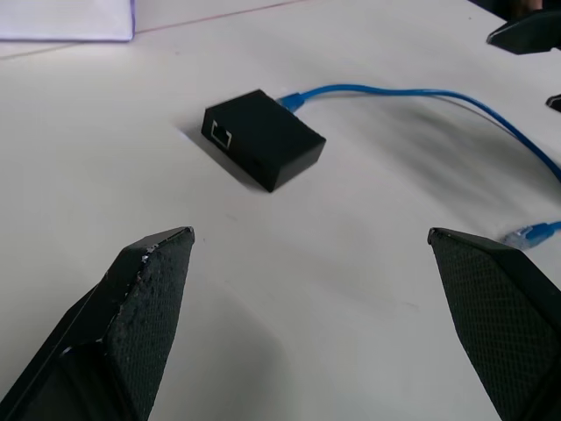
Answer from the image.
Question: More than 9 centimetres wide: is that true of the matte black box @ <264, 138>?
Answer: no

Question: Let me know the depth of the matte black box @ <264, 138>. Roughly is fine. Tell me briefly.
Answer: Around 18 centimetres.

